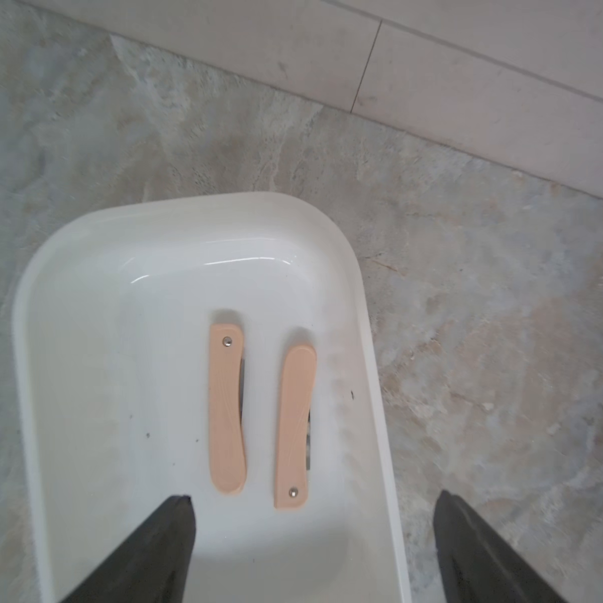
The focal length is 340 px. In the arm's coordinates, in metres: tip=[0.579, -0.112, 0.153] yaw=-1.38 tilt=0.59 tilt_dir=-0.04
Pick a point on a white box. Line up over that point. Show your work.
White box: at (23, 334)
Spot straight below the gripper: (287, 421)
Offset right in the image: about -0.120 m
Offset up in the image: about 0.049 m
Image right, in the arm's axes = (cos(yaw), sin(yaw)) = (cos(-1.38), sin(-1.38)) = (0.190, -0.982)
Image up, in the arm's axes = (-sin(yaw), cos(yaw)) = (0.982, 0.190)
Move = offset right * image right + offset up * image up = -0.120 * (0.190, -0.982) + 0.049 * (0.982, 0.190) = (0.025, 0.127) m
Goal = tip + move = (0.579, -0.112) + (0.025, 0.127) = (0.604, 0.015) m
Distance to move = sqrt(0.025^2 + 0.127^2) = 0.129 m
Lined up to begin with (within 0.02 m)? 0.129 >= 0.02, so no
